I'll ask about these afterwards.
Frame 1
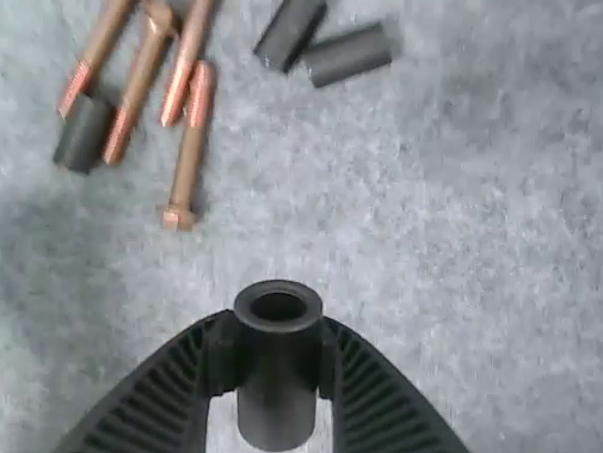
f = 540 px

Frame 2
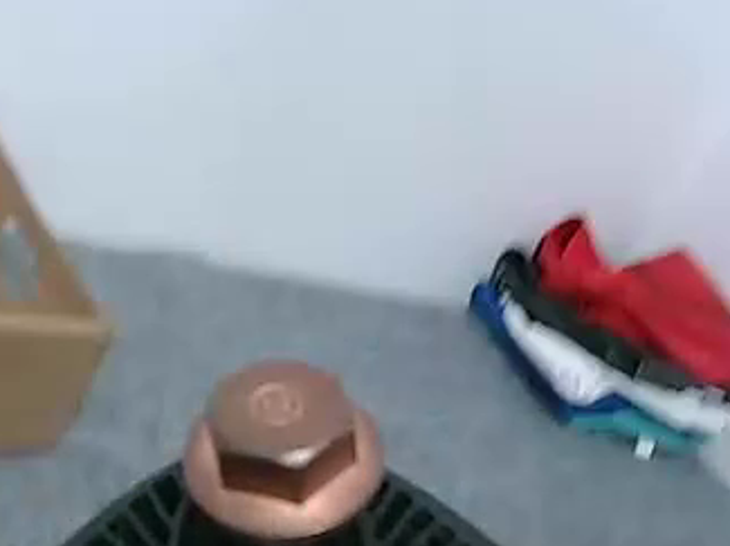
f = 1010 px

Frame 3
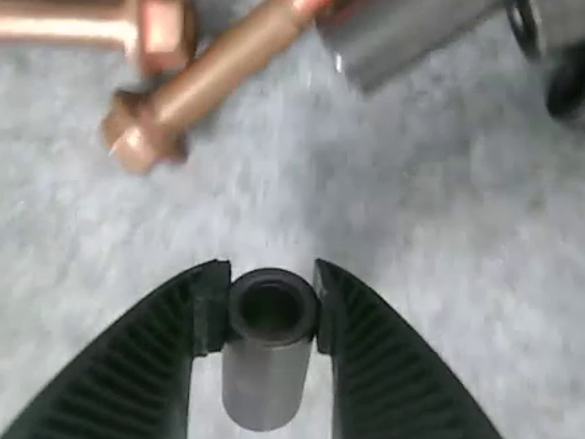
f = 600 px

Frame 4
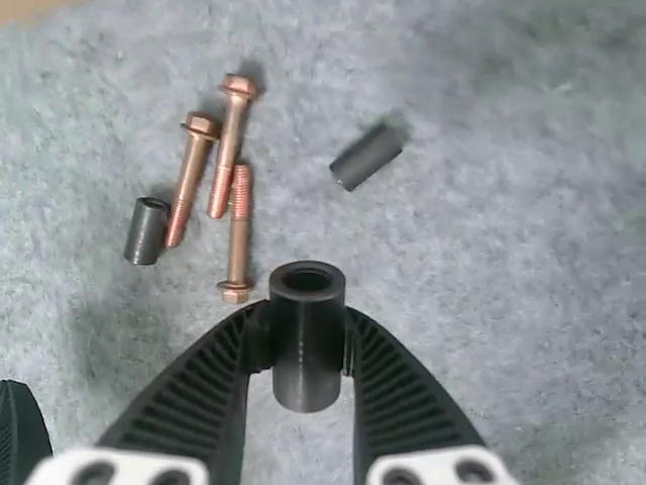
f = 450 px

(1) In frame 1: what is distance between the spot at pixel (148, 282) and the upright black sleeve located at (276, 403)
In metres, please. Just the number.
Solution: 0.16
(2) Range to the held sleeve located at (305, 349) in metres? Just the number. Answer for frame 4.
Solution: 0.11
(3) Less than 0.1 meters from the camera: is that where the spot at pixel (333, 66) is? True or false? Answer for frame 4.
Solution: False
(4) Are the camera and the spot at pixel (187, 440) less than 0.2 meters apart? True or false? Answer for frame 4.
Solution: True
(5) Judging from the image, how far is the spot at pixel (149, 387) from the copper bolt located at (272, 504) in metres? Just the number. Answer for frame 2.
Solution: 0.39
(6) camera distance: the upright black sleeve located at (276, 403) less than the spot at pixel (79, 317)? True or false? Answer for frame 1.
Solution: True
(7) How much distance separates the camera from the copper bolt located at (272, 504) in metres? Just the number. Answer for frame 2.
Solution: 0.11
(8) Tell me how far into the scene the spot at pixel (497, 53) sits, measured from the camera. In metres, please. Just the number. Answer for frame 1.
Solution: 0.23
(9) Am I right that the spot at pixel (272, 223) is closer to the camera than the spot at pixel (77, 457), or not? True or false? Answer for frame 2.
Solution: False
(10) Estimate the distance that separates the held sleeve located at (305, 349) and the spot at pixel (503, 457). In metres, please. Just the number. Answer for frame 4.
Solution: 0.21
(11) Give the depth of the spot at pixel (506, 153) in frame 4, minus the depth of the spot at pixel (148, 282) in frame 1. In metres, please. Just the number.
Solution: -0.04
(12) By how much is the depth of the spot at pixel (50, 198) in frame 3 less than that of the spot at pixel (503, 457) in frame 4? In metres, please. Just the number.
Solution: 0.12
